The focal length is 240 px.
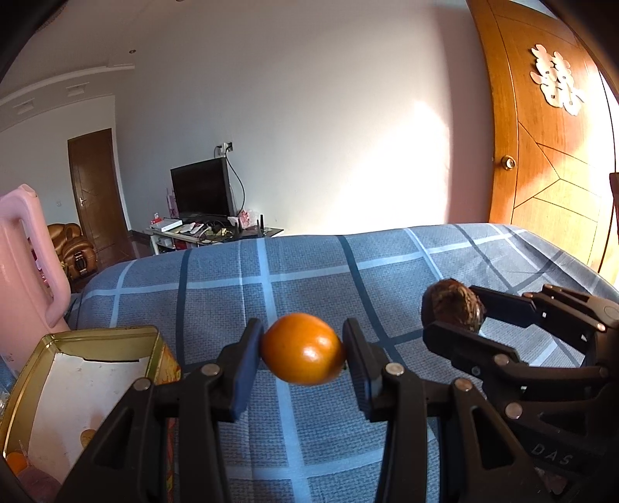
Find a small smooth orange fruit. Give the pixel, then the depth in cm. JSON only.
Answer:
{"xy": [303, 354], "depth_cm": 9.4}

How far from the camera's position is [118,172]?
2938 mm

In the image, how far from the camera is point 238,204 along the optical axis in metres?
1.704

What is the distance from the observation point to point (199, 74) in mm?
1384

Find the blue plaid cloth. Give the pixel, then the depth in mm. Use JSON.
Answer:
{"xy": [309, 279], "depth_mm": 271}

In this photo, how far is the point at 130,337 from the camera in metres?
0.174

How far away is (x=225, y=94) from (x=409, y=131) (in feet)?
4.361

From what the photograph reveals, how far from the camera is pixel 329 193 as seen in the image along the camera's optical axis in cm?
132.9

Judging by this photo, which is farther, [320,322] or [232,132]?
[232,132]

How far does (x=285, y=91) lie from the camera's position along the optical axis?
1156 millimetres

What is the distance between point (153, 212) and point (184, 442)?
3330mm

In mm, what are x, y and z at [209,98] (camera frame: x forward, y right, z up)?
(1447, -742, 1325)

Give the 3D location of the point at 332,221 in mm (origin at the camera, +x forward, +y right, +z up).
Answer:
(1395, 179, 257)

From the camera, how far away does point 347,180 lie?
4.057 ft

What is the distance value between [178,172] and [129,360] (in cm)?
197.9

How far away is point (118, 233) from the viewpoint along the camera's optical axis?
321.9cm

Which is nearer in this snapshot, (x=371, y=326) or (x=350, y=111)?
(x=371, y=326)

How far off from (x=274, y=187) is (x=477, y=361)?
1554mm

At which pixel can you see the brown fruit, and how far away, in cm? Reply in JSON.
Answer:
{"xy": [453, 309], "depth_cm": 10.8}

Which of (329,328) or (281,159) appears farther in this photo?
(281,159)
